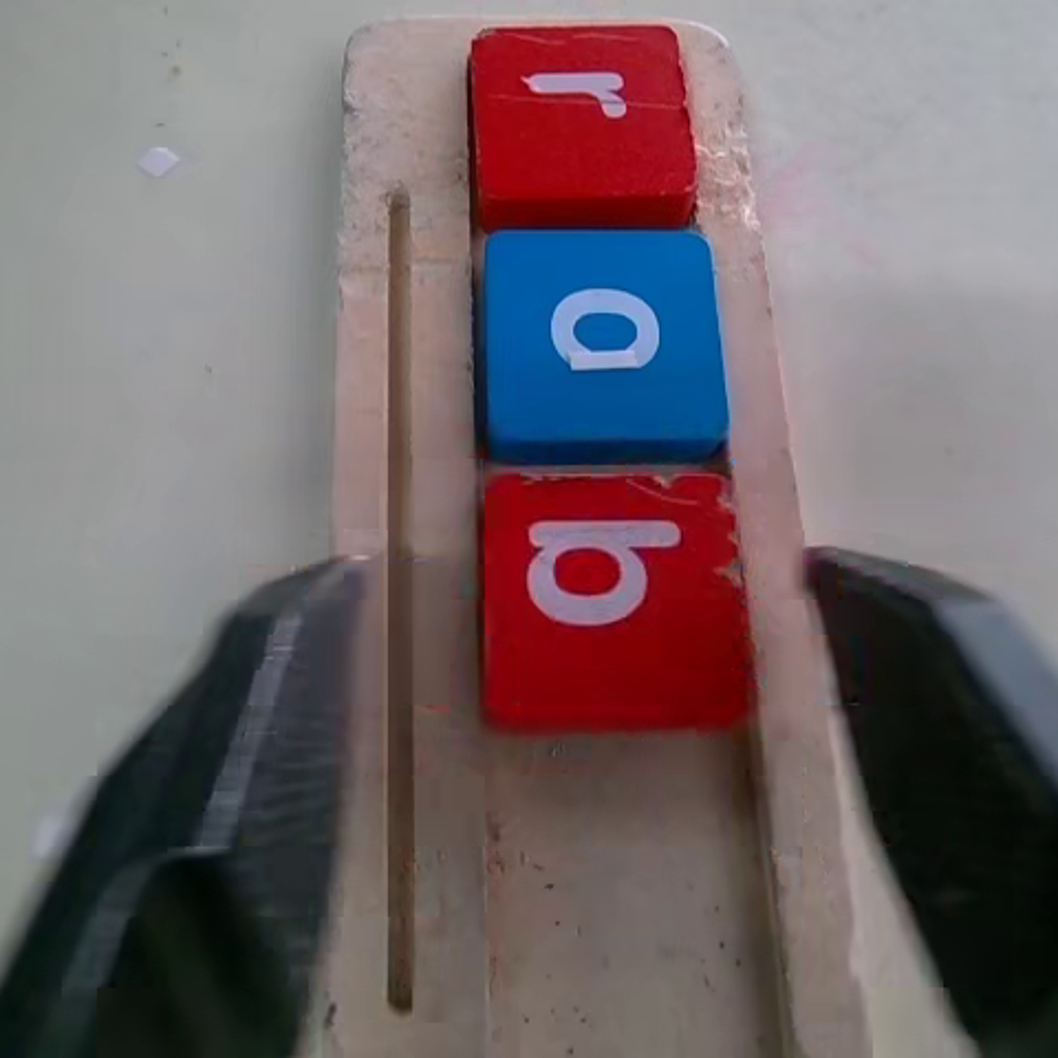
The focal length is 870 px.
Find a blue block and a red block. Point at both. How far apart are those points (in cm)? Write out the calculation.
Blue block: at (600, 331), depth ≈ 11.1 cm
Red block: at (580, 126), depth ≈ 12.2 cm
Difference across the image ≈ 3.1 cm
Depth difference = 12.2 − 11.1 = 1.1 cm
Total distance = √(difference across the image² + depth difference²) = √(3.1² + 1.1²) = 3.3 cm
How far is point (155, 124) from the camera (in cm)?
13.4
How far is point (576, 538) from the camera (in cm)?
10.2
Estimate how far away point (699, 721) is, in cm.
9.7
